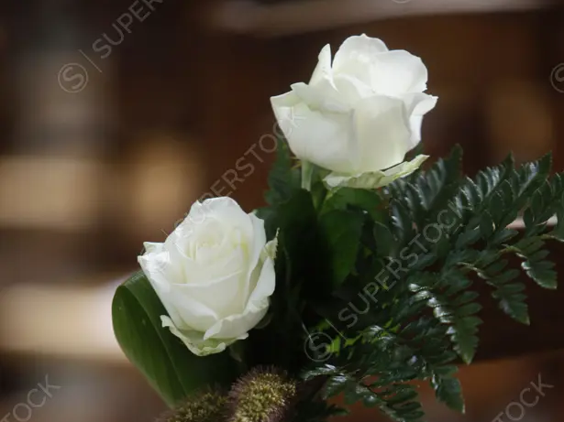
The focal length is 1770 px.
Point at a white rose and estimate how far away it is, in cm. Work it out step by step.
Location: (356, 110)
Edges: (290, 147), (425, 69)
Size in pixels = sqrt((425 - 290)^2 + (147 - 69)^2) = 156 px
Physical size: about 5.7 cm
Depth = focal length * physical size / size in pixels = 1770 * 5.7 / 156 = 64.7 cm
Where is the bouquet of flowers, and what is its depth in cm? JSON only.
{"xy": [323, 310], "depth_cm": 67.4}
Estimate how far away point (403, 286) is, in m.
0.663
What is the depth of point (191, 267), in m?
0.645
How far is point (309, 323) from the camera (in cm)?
68.6
